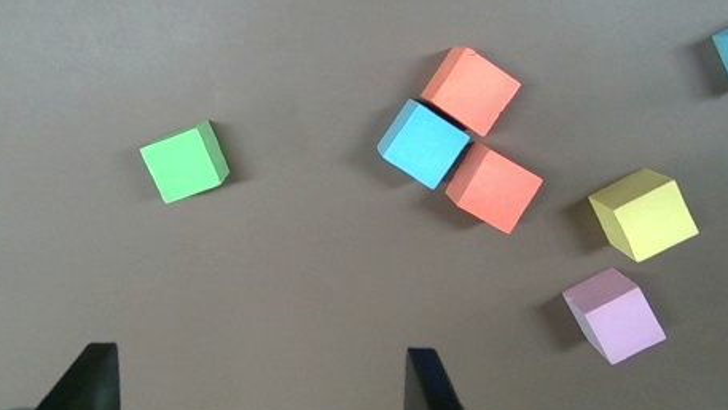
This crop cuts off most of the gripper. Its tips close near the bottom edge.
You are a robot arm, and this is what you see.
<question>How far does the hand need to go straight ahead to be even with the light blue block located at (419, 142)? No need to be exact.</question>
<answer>43 cm</answer>
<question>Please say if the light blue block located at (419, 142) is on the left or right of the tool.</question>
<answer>Right</answer>
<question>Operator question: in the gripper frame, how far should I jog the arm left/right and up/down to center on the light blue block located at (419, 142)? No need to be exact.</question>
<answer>12 cm to the right / 4 cm up</answer>
